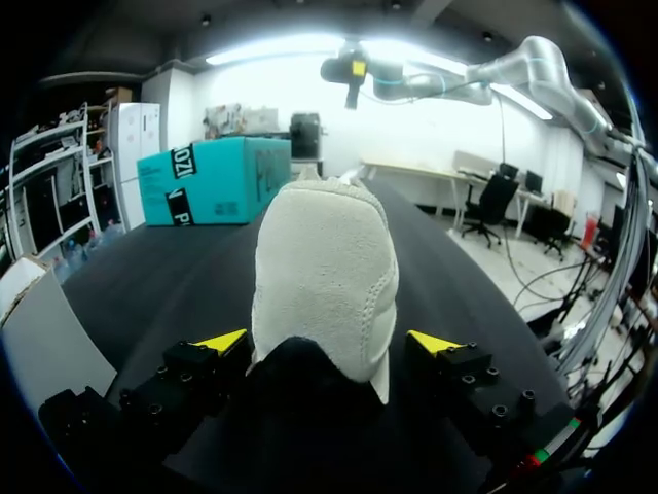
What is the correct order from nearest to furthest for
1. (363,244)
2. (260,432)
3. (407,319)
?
(363,244) → (260,432) → (407,319)

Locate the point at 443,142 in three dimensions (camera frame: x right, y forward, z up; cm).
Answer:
(175.1, 268.4, 168.1)

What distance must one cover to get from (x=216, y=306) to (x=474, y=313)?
0.26 m

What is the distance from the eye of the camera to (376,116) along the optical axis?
8.555 ft

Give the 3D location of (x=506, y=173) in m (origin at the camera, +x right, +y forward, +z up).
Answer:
(1.956, 1.684, 0.873)

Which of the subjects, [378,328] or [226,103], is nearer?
[378,328]

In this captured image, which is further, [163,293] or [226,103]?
[226,103]

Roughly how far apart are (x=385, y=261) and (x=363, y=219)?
1.6cm

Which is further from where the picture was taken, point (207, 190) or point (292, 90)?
point (292, 90)

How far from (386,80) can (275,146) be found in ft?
1.33

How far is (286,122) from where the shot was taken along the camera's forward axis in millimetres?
2682

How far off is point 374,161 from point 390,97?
2192 millimetres

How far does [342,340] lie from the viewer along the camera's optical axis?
0.07 metres

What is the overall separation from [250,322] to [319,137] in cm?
278.4

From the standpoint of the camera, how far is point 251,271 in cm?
23.9

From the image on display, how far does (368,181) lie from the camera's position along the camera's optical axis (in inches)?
34.96

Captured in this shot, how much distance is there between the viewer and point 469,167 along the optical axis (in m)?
2.81

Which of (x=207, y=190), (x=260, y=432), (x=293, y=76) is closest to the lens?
(x=260, y=432)

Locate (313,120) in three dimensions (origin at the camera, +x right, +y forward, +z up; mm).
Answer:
(-204, 2387, 1663)

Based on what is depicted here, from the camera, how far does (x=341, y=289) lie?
64 millimetres

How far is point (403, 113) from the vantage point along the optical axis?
2554 mm

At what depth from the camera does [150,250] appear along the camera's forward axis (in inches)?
10.64

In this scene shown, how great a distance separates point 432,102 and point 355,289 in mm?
3620
